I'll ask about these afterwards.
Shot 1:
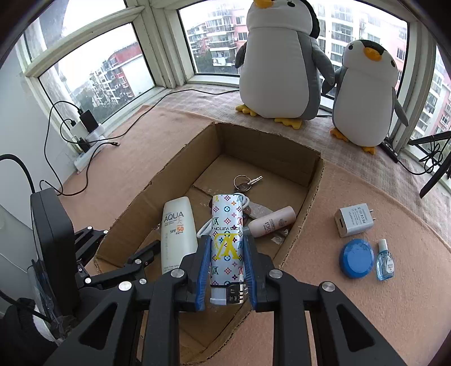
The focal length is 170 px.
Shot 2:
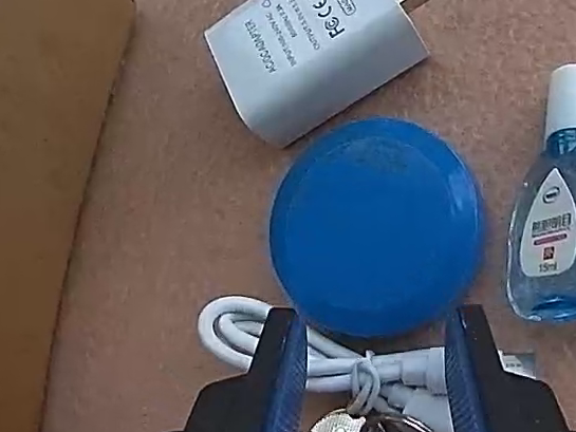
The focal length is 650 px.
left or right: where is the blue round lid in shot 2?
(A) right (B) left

(A) right

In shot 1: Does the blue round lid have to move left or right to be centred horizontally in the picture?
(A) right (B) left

(B) left

